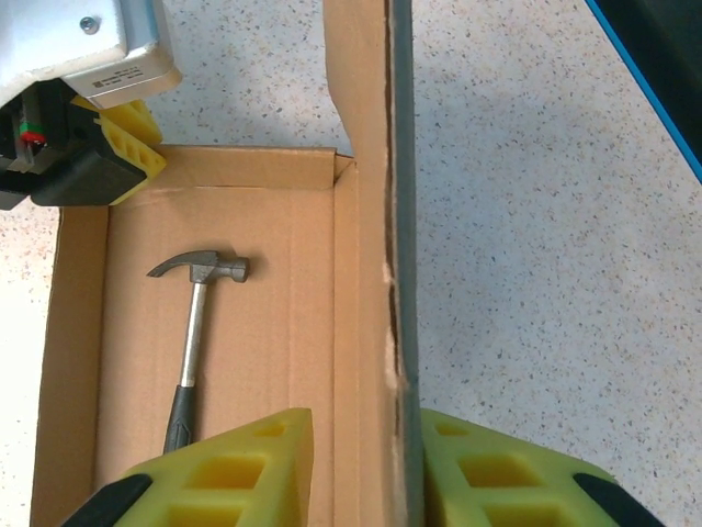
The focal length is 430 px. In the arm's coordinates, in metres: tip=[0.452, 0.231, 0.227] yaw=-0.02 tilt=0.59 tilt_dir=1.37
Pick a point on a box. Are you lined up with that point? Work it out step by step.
Box: at (315, 334)
Going straight down, the gripper lands at: (323, 354)
Offset right in the picture ≈ -0.005 m
Offset up in the picture ≈ 0.014 m
Picture right, in the arm's axes = (cos(yaw), sin(yaw)) = (cos(-0.02), sin(-0.02)) = (1.000, -0.020)
Picture up, in the arm's axes = (-sin(yaw), cos(yaw)) = (0.020, 1.000)
Move = offset right * picture right + offset up * picture up = -0.005 * (1.000, -0.020) + 0.014 * (0.020, 1.000) = (-0.005, 0.014) m
Goal = tip + move = (0.452, 0.231) + (-0.005, 0.014) = (0.447, 0.245) m
Distance to move = sqrt((-0.005)^2 + 0.014^2) = 0.015 m
Lined up (within 0.02 m)? 0.015 < 0.02, so yes
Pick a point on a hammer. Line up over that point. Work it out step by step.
Hammer: at (205, 264)
Going straight down, the gripper lands at: (323, 354)
Offset right in the picture ≈ -0.079 m
Offset up in the picture ≈ 0.062 m
Picture right, in the arm's axes = (cos(yaw), sin(yaw)) = (cos(-0.02), sin(-0.02)) = (1.000, -0.020)
Picture up, in the arm's axes = (-sin(yaw), cos(yaw)) = (0.020, 1.000)
Move = offset right * picture right + offset up * picture up = -0.079 * (1.000, -0.020) + 0.062 * (0.020, 1.000) = (-0.078, 0.064) m
Goal = tip + move = (0.452, 0.231) + (-0.078, 0.064) = (0.374, 0.295) m
Distance to move = sqrt((-0.078)^2 + 0.064^2) = 0.101 m
Already lined up (within 0.02 m)? 0.101 >= 0.02, so no
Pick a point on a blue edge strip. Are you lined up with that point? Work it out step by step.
Blue edge strip: at (676, 134)
Going straight down, the gripper lands at: (323, 354)
Offset right in the picture ≈ 0.287 m
Offset up in the picture ≈ 0.170 m
Picture right, in the arm's axes = (cos(yaw), sin(yaw)) = (cos(-0.02), sin(-0.02)) = (1.000, -0.020)
Picture up, in the arm's axes = (-sin(yaw), cos(yaw)) = (0.020, 1.000)
Move = offset right * picture right + offset up * picture up = 0.287 * (1.000, -0.020) + 0.170 * (0.020, 1.000) = (0.290, 0.164) m
Goal = tip + move = (0.452, 0.231) + (0.290, 0.164) = (0.742, 0.395) m
Distance to move = sqrt(0.290^2 + 0.164^2) = 0.333 m
Lined up (within 0.02 m)? 0.333 >= 0.02, so no
